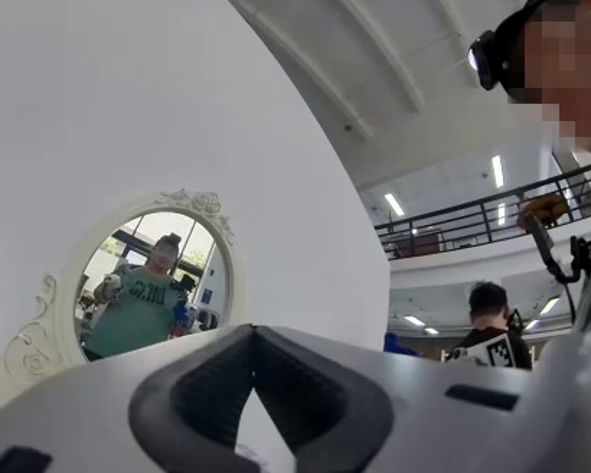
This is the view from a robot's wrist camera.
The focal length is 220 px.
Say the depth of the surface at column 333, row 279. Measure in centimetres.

123.0 cm.

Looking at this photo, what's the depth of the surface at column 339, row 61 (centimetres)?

379.5 cm.

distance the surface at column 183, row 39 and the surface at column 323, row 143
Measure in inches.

42.0 in.

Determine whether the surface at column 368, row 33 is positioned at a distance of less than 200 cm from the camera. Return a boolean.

False

